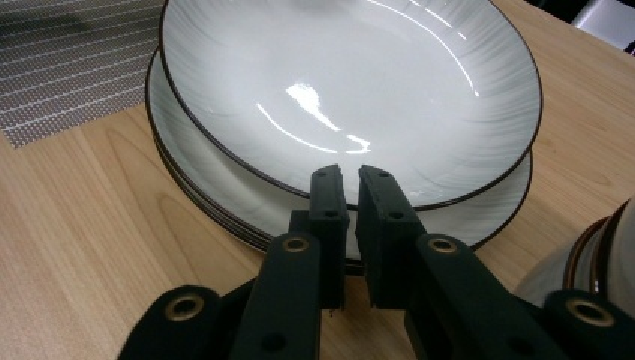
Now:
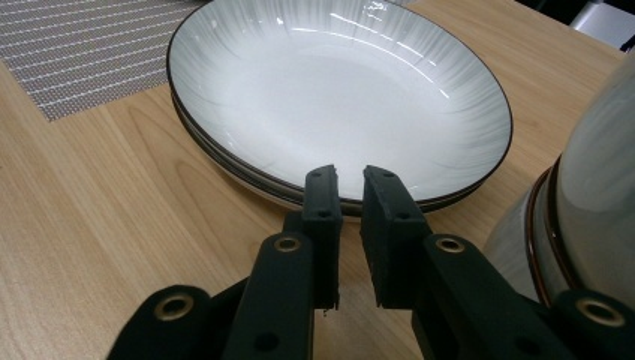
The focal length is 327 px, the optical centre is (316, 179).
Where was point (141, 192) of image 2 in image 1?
[118, 234]
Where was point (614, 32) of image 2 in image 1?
[616, 29]
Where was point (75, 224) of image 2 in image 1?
[40, 275]
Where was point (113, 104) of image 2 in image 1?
[89, 126]
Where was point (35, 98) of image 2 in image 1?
[0, 120]
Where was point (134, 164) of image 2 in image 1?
[111, 199]
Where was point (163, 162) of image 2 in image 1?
[145, 196]
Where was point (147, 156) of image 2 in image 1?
[126, 189]
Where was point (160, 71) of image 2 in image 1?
[144, 86]
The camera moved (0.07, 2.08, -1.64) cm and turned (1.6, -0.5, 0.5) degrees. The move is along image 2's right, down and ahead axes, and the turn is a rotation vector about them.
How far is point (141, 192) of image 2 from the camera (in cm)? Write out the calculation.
Same point in image 1: (118, 234)
Lens distortion: small
With the camera's turn undone = (118, 234) rotated by (-1.6, 0.5, -0.5) degrees = (121, 245)
Parallax in y = 245 − 192 = 53 px
Pixels from centre = 245 − 179 = 66 px
Depth = (focal length × move down − pixels from centre × move ahead) / parallax = (327 × 2.08 − 66 × (-1.64)) / 53 = (680.16 − (-108.24)) / 53 = 788.4 / 53 = 14.9 cm
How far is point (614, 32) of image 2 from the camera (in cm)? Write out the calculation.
Same point in image 1: (616, 29)
Lens distortion: small
With the camera's turn undone = (616, 29) rotated by (-1.6, 0.5, -0.5) degrees = (616, 36)
Parallax in y = 36 − 32 = 4 px, too small to triangulate
Depth ≈ 133.7 cm
